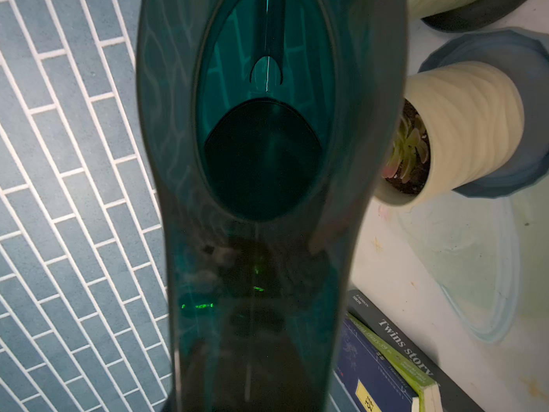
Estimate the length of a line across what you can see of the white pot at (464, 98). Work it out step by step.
True size ≈ 10.7 cm
Edges: (439, 194), (477, 62)
Size in the image = √((477 - 439)² + (194 - 62)²) = 137 px
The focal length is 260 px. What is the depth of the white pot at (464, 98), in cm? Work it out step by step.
Depth = focal length · true size / size in the image = 260 · 10.7 / 137 = 20.3 cm
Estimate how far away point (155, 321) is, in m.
0.55
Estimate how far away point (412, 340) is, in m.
0.43
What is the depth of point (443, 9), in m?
0.21
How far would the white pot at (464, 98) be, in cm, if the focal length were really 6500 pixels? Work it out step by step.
Depth = focal length · true size / size in the image = 6500 · 10.7 / 137 = 507.7 cm
